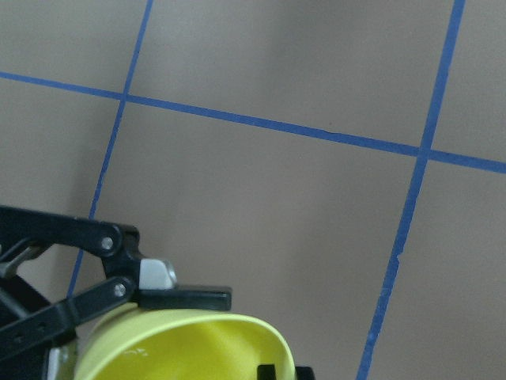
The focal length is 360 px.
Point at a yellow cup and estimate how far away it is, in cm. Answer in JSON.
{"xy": [179, 332], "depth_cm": 19.0}
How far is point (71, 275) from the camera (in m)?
0.53
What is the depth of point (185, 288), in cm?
16.7
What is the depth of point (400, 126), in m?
0.37
